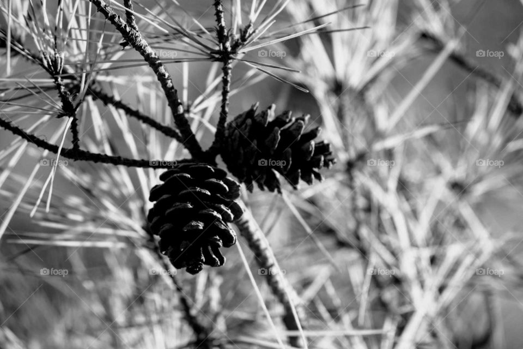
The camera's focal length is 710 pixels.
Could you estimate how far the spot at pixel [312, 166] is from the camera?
340 millimeters
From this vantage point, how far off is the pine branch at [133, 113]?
344 millimeters
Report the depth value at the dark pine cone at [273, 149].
328 millimeters
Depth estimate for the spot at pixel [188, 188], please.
313 millimeters
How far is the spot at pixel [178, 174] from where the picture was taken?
313 millimeters
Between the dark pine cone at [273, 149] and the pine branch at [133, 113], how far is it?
72 millimeters
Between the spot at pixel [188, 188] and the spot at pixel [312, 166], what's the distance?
64 millimeters
